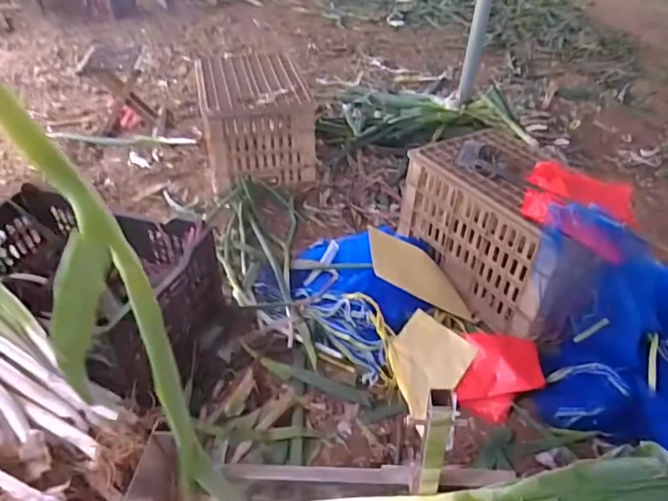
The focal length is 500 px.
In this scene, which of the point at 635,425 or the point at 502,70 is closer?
the point at 635,425

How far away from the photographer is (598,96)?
234.2 centimetres

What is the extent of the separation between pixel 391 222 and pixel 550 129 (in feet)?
3.450

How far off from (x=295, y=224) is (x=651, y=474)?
108.9 centimetres

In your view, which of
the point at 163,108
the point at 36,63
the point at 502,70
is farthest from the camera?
the point at 502,70

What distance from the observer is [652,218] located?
1.675 meters

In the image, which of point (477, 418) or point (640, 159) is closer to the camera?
point (477, 418)

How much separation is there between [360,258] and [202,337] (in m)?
0.412

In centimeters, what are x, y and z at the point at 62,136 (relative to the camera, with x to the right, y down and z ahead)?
(-97.4, -41.2, 186.0)

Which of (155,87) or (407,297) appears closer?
(407,297)

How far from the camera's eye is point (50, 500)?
0.656 m

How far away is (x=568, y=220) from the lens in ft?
3.275

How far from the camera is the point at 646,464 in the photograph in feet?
2.005

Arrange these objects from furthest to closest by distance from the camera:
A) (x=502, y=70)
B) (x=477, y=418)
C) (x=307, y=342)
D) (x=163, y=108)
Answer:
(x=502, y=70)
(x=163, y=108)
(x=307, y=342)
(x=477, y=418)

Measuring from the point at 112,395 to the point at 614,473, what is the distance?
775 mm

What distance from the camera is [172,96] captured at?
2.188 metres

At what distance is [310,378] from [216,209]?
677 mm

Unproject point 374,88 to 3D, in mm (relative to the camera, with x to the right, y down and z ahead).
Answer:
(190, -762, 2331)

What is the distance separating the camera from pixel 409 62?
8.628 ft

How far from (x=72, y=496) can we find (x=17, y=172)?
1.357 metres

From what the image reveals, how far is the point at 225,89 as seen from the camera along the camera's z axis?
1.544 m

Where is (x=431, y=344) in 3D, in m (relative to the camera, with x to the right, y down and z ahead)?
(0.213, 0.205, 1.068)

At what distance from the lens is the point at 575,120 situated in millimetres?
2169
